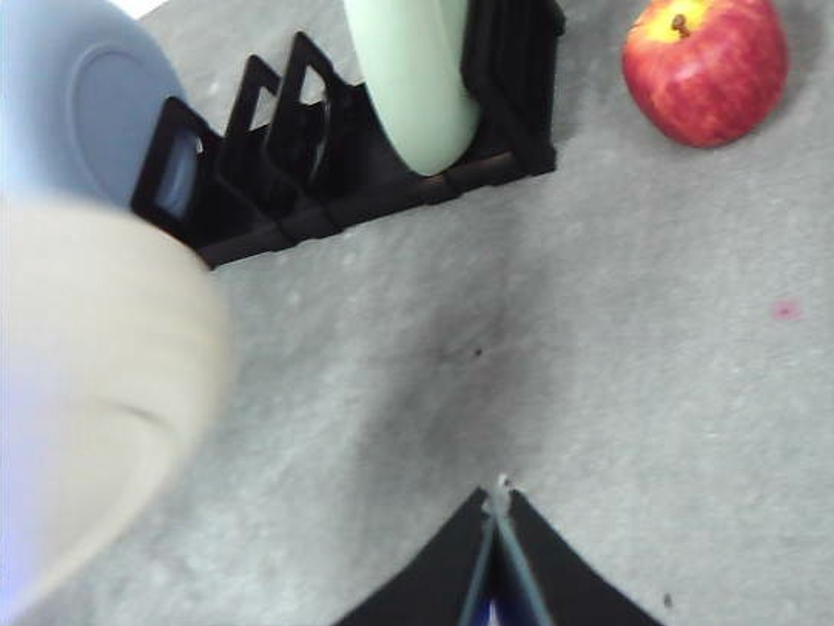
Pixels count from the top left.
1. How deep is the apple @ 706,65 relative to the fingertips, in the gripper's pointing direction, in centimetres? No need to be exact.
22 centimetres
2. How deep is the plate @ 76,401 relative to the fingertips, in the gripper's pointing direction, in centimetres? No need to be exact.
8 centimetres
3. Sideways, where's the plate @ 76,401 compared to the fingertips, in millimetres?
Left 131 millimetres
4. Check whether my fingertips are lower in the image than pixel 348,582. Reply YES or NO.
NO
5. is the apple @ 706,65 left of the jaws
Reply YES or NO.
NO
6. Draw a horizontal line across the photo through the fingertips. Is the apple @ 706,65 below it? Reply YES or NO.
NO
